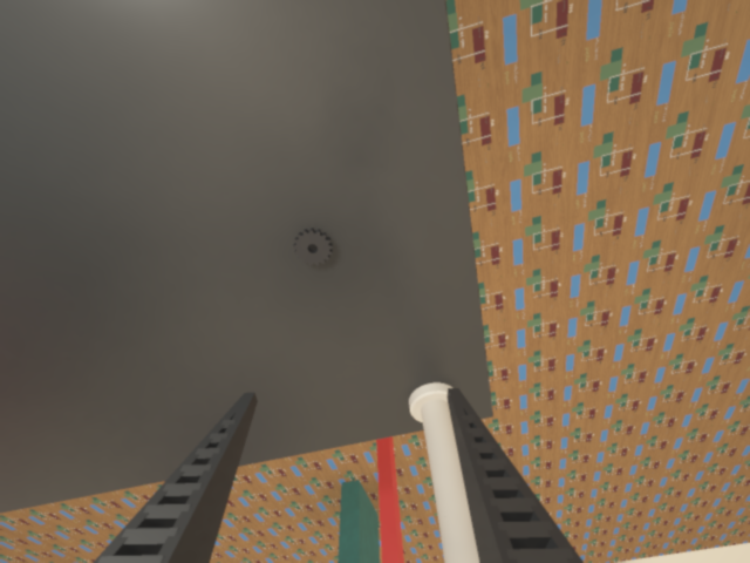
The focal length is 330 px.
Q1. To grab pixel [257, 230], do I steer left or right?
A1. left

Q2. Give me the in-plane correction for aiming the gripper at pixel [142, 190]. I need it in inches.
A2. left 10, then up 0

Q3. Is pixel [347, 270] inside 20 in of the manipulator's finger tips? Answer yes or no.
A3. Yes.

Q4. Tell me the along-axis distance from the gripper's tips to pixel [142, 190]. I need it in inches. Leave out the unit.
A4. 12

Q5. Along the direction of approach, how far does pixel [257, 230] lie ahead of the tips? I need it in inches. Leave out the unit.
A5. 12

